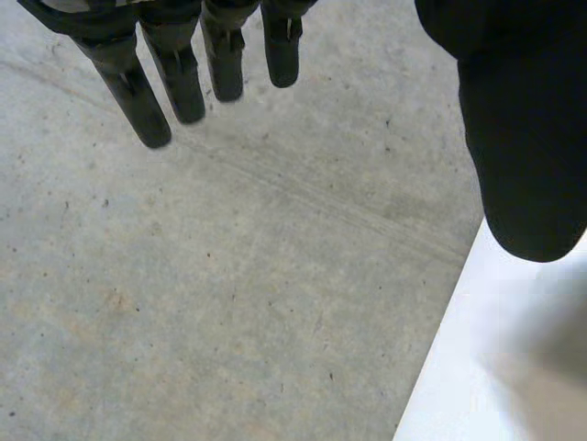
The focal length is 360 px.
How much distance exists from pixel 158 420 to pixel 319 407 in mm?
215

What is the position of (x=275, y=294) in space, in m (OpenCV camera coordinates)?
(-0.025, 0.095, 0.485)

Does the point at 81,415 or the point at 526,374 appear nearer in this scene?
the point at 526,374

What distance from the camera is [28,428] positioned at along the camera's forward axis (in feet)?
1.59

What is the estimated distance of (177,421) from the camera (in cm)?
47.1

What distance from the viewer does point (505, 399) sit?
11.43 inches

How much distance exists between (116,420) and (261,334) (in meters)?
0.23

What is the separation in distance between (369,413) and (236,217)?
310mm

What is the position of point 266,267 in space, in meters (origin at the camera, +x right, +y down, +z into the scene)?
(-0.038, 0.060, 0.490)

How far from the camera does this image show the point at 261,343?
1.566ft

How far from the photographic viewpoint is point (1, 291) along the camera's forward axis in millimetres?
510

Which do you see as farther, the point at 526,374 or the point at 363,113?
the point at 363,113

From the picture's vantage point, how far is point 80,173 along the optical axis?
20.69 inches

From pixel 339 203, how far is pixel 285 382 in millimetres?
248

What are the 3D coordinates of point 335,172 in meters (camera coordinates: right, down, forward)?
(0.057, -0.071, 0.501)

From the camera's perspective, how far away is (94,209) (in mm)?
517

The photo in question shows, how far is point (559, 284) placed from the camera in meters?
0.28

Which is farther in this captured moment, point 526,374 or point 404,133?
point 404,133

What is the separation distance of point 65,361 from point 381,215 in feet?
1.57

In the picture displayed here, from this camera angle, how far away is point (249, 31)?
0.54 metres

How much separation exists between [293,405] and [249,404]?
56mm
